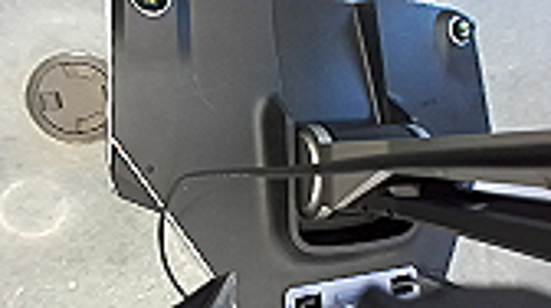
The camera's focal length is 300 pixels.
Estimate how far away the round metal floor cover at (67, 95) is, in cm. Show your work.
Physical span: about 18.3 cm
Opposite edges: (67, 54), (67, 139)
Apparent span = 139 - 54 = 85 px
Depth = focal length * physical span / apparent span = 300 * 18.3 / 85 = 64.6 cm
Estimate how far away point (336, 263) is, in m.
0.428
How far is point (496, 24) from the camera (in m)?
0.996
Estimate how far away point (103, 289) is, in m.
0.640
